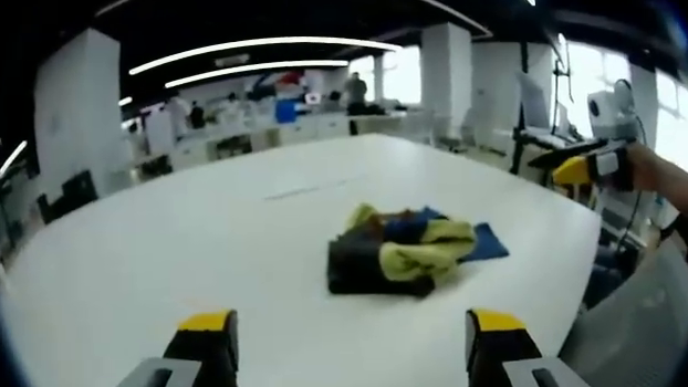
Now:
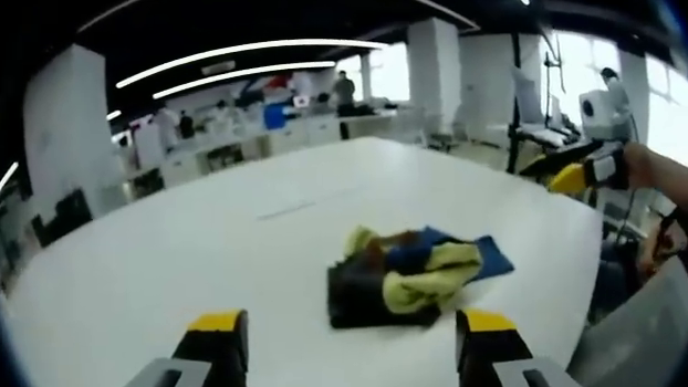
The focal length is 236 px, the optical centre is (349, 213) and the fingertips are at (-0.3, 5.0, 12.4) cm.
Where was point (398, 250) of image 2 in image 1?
[397, 223]
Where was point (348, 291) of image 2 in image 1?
[347, 258]
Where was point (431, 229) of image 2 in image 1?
[430, 209]
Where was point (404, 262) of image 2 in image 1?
[401, 233]
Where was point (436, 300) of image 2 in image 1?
[431, 272]
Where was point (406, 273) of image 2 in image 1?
[402, 242]
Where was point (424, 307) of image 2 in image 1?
[419, 277]
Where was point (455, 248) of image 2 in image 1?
[451, 223]
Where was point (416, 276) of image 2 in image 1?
[412, 246]
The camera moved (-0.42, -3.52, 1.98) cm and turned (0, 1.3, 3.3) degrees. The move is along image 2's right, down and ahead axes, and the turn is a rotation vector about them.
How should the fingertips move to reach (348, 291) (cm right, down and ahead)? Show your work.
In image 1: (347, 258)
Lens distortion: too large to triangulate
Depth by eye ~ 25.7 cm
Right of the camera ~ 0.0 cm
Down from the camera ~ 8.9 cm
From the fingertips = (right, down, depth) - fingertips = (0.0, 8.9, 25.7) - (-0.3, 5.0, 12.4) = (0.3, 3.9, 13.3) cm
If I closed now, would that point be between the fingertips? no
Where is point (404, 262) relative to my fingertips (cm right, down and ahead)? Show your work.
In image 1: (401, 233)
Lens distortion: small
Without the rotation = (401, 233) rotated by (0, -1.3, -3.3) degrees = (396, 230)
Parallax in y = 230 - 262 = -32 px
Pixels from centre = 230 - 213 = 17 px
Depth = (focal length * move down - pixels from centre * move ahead) / parallax = (236 * (-3.52) - 17 * 1.98) / (-32) = (-830.72 - 33.66) / (-32) = -864.38 / (-32) = 27.0 cm
Right of the camera ~ 6.6 cm
Down from the camera ~ 5.8 cm
From the fingertips = (right, down, depth) - fingertips = (6.6, 5.8, 27.0) - (-0.3, 5.0, 12.4) = (6.9, 0.8, 14.6) cm
If I closed now, would that point be between the fingertips? no
